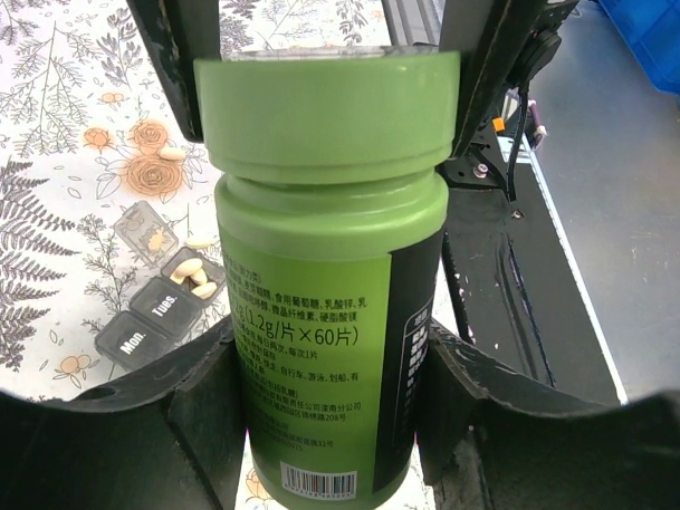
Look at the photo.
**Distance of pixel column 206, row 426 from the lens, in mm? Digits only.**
89

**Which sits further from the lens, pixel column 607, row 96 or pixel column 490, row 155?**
pixel column 607, row 96

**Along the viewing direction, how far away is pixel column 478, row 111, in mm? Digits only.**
86

